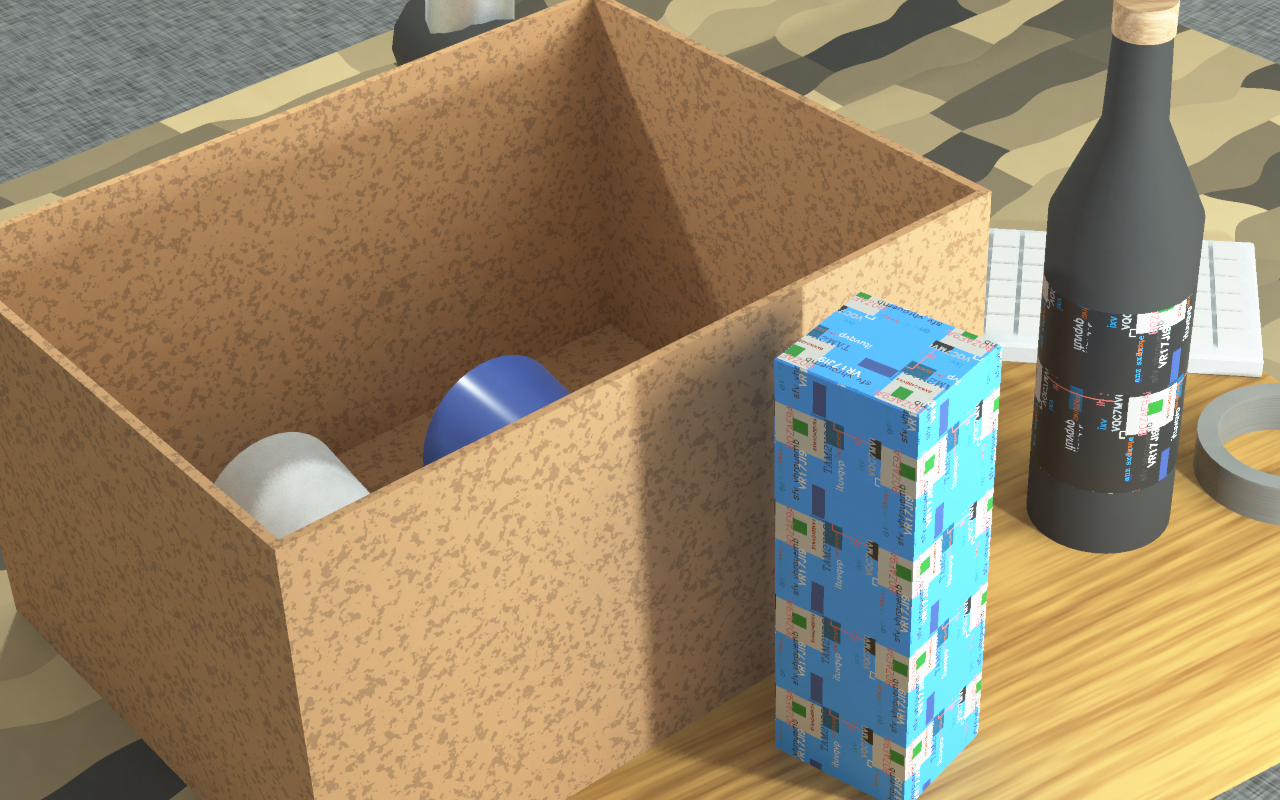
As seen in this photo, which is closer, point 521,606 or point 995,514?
point 521,606

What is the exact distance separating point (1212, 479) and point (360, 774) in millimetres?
515

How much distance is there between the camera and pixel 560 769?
43.40 inches

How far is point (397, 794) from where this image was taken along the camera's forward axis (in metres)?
1.034

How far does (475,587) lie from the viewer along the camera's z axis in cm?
100.9

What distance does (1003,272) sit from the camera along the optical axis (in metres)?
1.442

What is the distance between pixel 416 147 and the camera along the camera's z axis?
1.276 meters

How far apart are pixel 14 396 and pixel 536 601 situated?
267mm

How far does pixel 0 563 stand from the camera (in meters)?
1.276

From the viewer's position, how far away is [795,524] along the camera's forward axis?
1.050m

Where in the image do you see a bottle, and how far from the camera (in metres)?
[1117,307], 1.160 metres

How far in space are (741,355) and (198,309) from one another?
32.3 cm

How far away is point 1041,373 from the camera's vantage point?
47.95 inches

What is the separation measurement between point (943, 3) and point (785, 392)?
0.839 m

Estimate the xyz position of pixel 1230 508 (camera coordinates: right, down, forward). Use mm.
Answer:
(316, 58, 1273)

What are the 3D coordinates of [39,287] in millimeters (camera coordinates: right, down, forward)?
(-292, -55, 1158)

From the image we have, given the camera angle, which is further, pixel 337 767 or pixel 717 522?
pixel 717 522

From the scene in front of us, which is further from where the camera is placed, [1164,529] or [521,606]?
[1164,529]
